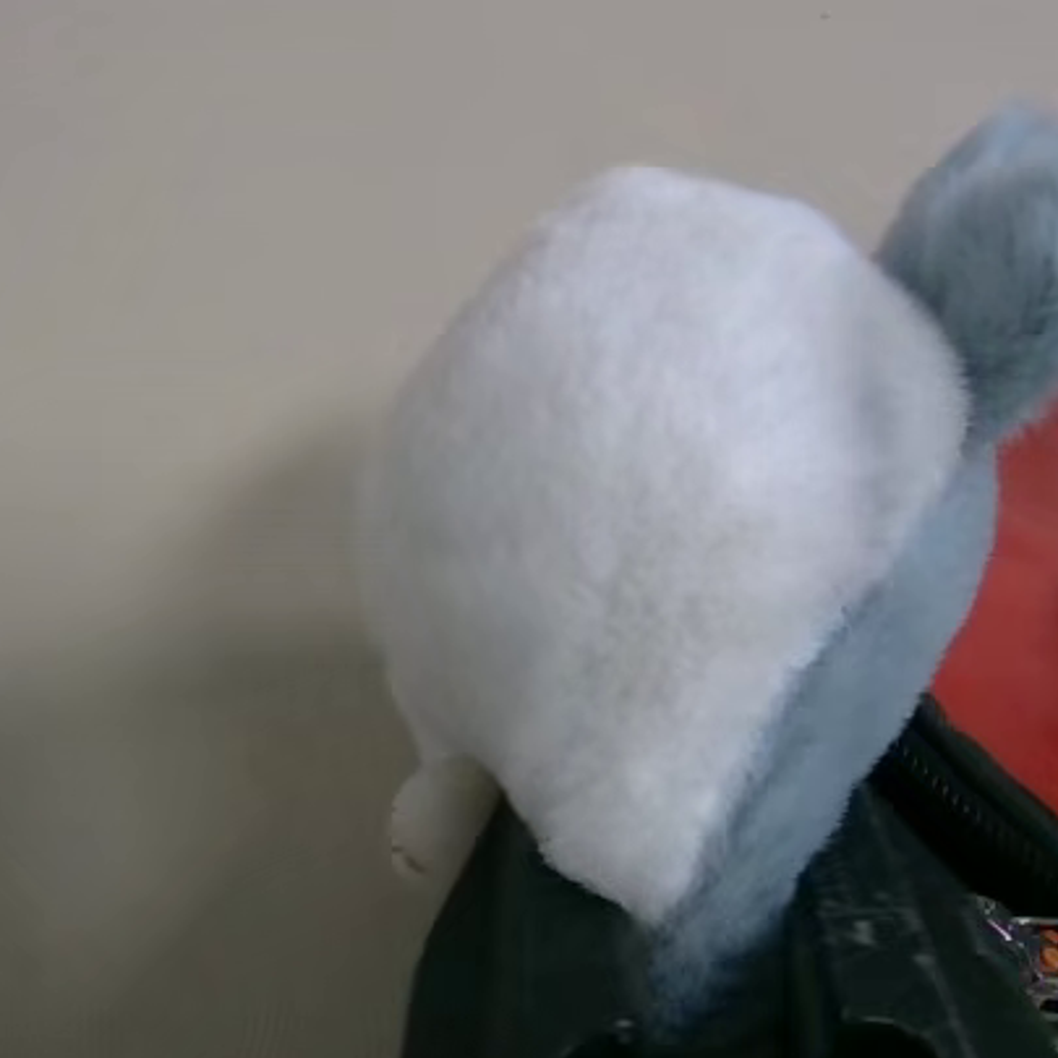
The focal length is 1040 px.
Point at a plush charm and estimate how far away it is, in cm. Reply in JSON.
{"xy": [677, 495], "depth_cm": 6.4}
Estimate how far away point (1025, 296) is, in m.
0.066
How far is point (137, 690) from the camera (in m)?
0.126
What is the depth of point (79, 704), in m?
0.124
